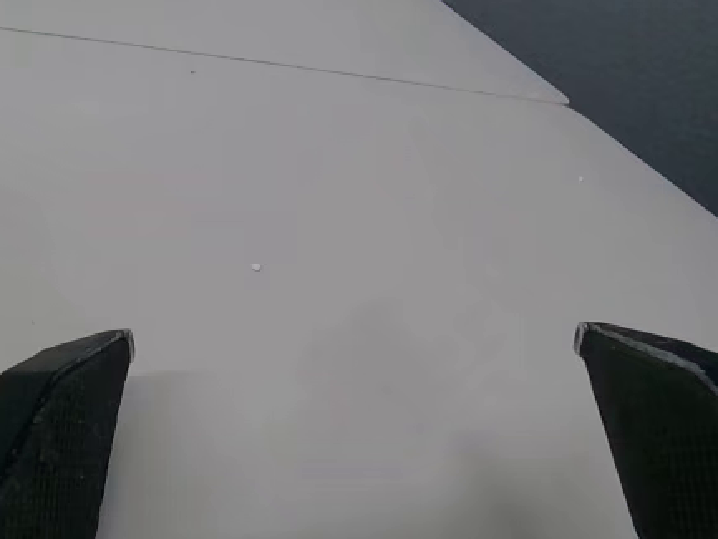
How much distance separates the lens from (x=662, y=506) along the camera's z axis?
0.272 ft

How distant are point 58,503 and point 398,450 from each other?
7.2 centimetres

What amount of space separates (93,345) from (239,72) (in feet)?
0.648

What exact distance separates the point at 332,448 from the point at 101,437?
0.047 metres

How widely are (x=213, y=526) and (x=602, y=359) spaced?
65mm

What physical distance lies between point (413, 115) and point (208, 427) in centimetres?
20.4

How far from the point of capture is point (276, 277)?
0.159m

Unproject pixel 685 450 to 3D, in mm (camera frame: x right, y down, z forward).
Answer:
(38, 21, 79)

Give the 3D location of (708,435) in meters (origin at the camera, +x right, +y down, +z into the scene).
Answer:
(0.038, 0.018, 0.075)

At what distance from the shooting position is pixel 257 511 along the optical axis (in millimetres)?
106

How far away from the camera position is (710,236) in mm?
289

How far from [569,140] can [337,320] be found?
227mm

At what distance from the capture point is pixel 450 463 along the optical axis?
0.420 ft

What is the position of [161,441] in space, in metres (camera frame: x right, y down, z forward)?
(-0.034, 0.030, 0.109)

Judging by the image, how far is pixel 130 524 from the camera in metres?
0.095

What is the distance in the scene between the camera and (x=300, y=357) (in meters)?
0.139

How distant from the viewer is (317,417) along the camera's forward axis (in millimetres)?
127

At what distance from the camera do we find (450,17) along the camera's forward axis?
1.568 feet
